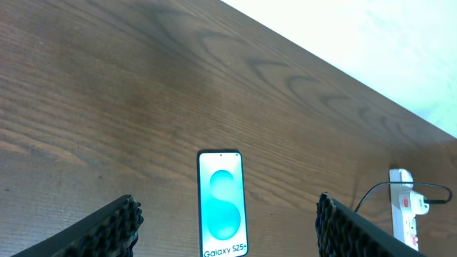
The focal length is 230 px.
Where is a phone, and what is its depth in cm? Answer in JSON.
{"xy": [219, 163], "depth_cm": 35.8}
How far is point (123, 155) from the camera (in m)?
0.305
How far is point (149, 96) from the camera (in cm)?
33.9
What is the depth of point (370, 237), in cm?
6.5
